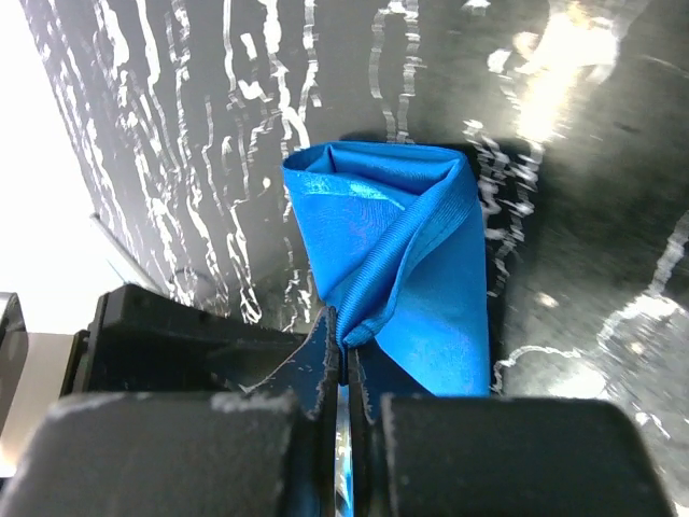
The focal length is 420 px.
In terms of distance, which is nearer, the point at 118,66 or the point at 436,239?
the point at 436,239

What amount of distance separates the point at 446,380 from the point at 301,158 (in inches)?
4.11

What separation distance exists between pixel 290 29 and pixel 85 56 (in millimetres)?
283

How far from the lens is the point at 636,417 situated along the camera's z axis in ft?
0.433

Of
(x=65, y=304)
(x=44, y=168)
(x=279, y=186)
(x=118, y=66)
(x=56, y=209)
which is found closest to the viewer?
(x=279, y=186)

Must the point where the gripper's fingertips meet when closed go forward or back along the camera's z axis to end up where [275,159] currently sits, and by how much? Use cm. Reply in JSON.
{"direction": "forward", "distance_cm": 6.6}

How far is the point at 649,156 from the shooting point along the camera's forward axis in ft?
0.330

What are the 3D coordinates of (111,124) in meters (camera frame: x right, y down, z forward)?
(-0.215, -0.126, 0.379)

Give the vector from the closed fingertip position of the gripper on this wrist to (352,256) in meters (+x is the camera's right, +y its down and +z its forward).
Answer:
(0.003, -0.022, 0.012)

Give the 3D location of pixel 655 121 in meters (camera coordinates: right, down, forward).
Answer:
(0.071, -0.033, 0.097)

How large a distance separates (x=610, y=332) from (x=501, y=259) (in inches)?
1.55

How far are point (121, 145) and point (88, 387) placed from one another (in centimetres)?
29.2

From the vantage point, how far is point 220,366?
0.220 m

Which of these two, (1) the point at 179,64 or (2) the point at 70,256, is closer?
(1) the point at 179,64

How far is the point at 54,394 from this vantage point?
16.4 centimetres

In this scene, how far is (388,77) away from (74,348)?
0.166 metres

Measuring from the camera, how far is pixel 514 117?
0.120 meters

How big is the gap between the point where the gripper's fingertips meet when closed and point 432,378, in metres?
0.051

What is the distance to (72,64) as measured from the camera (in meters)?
0.384

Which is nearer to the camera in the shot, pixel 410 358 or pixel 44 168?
pixel 410 358

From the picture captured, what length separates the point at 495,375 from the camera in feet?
0.554

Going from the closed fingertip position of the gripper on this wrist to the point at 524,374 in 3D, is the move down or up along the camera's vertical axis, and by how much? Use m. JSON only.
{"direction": "down", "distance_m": 0.022}

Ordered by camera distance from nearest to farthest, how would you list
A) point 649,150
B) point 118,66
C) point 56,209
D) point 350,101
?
1. point 649,150
2. point 350,101
3. point 118,66
4. point 56,209

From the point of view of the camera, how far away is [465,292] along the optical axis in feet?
0.486

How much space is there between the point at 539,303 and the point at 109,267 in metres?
0.714

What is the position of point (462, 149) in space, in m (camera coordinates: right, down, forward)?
(0.037, -0.037, 0.136)

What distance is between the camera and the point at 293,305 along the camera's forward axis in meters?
0.271
